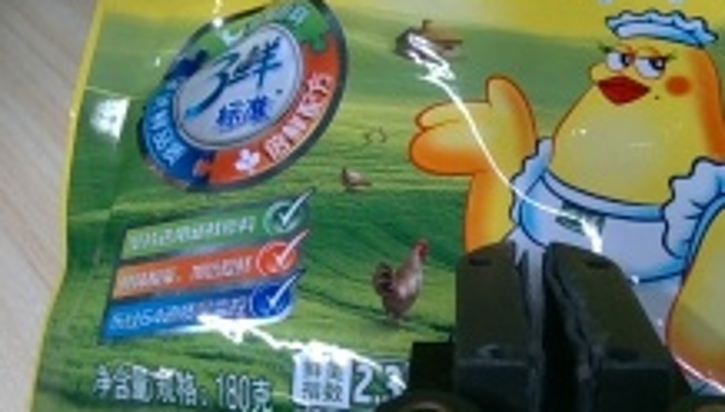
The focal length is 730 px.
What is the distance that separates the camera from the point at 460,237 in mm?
113

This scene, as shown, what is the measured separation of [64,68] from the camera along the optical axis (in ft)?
0.582

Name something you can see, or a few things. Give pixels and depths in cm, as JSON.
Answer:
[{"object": "pouch", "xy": [420, 101], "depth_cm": 12.4}]

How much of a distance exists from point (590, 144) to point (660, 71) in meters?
0.020

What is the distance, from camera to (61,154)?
16.8 cm

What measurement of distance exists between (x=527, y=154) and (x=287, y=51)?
0.159 feet

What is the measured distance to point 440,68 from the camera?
0.126 meters

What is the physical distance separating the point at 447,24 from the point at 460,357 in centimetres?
7.6

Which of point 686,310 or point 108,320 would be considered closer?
point 686,310

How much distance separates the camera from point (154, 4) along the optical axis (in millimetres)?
156

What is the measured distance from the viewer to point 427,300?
11.1 centimetres

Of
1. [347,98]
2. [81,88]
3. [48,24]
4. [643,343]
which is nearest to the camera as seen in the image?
[643,343]

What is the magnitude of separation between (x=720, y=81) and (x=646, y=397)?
77mm

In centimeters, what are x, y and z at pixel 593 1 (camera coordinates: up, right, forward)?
(3.8, 4.3, 13.0)

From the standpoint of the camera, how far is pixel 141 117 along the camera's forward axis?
0.475ft

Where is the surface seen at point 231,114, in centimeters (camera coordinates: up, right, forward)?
(1.6, -2.3, 13.5)

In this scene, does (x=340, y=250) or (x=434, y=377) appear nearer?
(x=434, y=377)

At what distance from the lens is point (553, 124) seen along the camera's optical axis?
11.9 cm
